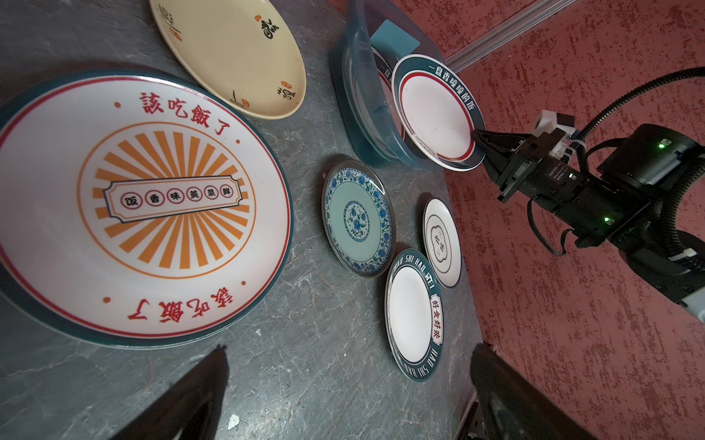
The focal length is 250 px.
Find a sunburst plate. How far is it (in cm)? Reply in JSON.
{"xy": [145, 205], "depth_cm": 17.3}
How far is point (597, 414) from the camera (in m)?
0.557
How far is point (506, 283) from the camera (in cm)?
65.6
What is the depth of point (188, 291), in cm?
18.0
